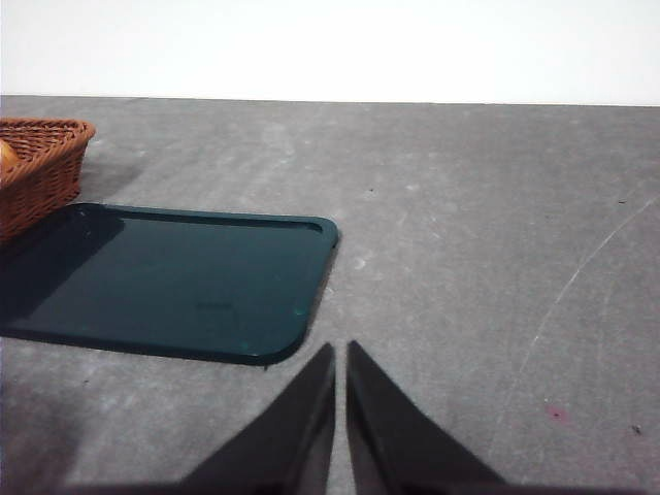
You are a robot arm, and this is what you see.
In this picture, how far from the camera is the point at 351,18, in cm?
The distance from the camera to the point at 351,18 is 64.6 cm.
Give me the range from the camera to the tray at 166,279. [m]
Along the camera's viewing axis, the tray at 166,279 is 0.345 m out.
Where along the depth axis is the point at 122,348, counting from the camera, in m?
In this image, the depth of the point at 122,348 is roughly 0.289 m.
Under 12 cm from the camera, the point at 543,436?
Nope.
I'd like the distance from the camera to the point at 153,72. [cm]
From the lens, the point at 153,72 is about 74.6 cm away.
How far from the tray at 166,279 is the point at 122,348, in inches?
The point at 122,348 and the tray at 166,279 are 2.7 in apart.
